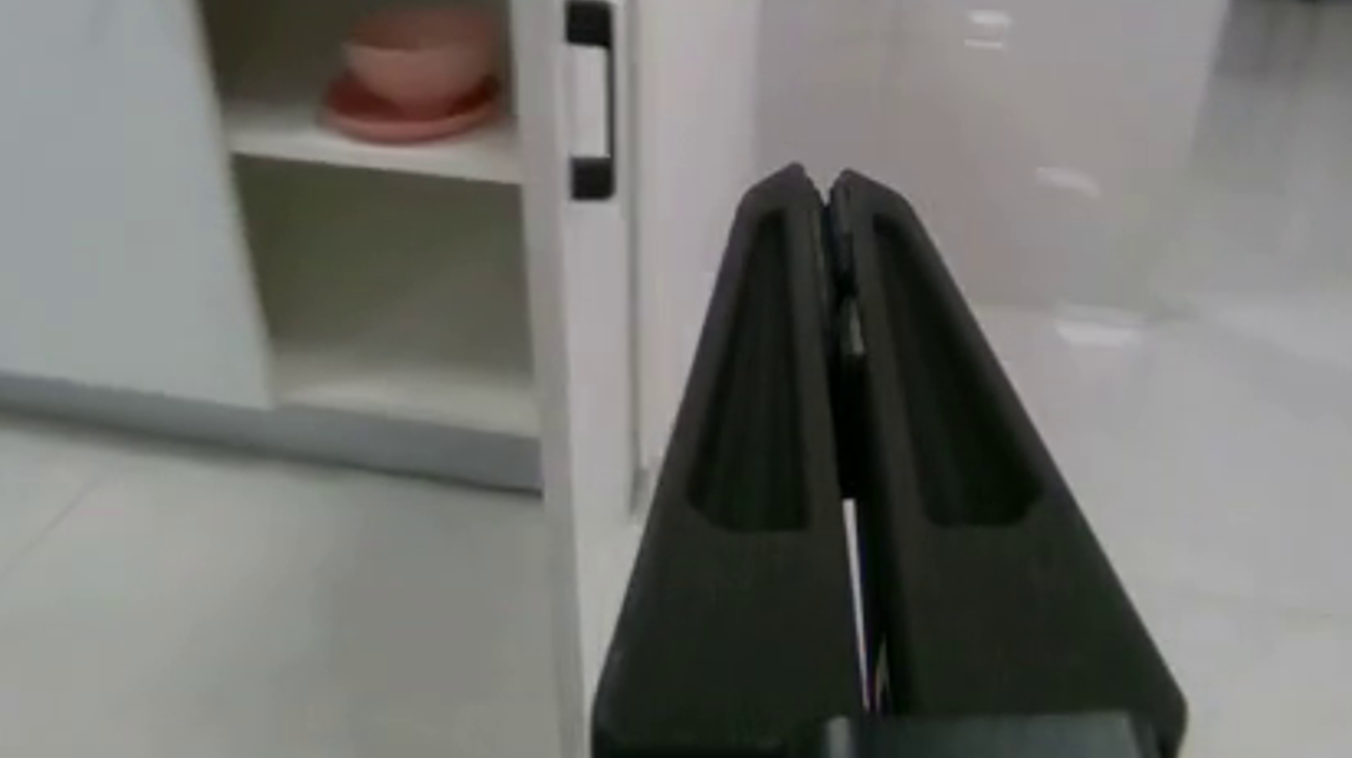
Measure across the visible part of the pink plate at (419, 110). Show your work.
Actual span: about 16.1 cm
Opposite edges: (323, 106), (496, 114)
Span in the image = sqrt((496 - 323)^2 + (114 - 106)^2) = 173 px
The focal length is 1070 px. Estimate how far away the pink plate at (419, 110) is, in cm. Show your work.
Distance = focal length * actual span / span in the image = 1070 * 16.1 / 173 = 99.6 cm
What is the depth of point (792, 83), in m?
1.422
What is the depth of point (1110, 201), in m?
1.426
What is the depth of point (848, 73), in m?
1.402
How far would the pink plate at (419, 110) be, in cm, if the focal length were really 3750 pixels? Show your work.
Distance = focal length * actual span / span in the image = 3750 * 16.1 / 173 = 349.0 cm
